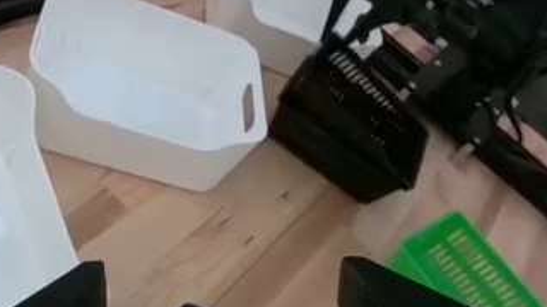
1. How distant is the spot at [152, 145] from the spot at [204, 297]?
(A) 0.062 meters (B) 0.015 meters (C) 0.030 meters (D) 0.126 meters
(D)
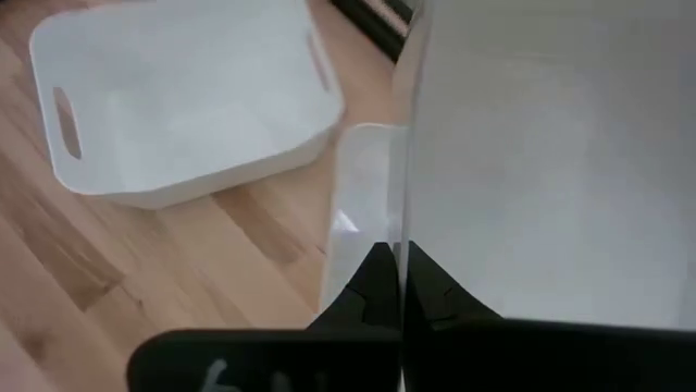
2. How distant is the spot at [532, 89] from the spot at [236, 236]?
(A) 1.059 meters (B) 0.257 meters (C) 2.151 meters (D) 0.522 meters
(B)
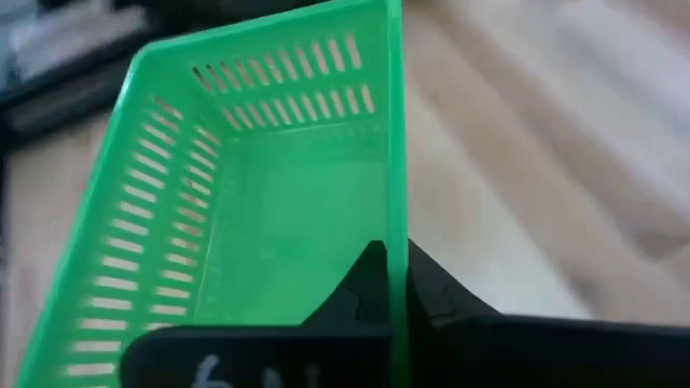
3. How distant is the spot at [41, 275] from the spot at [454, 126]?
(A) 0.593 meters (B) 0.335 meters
(B)
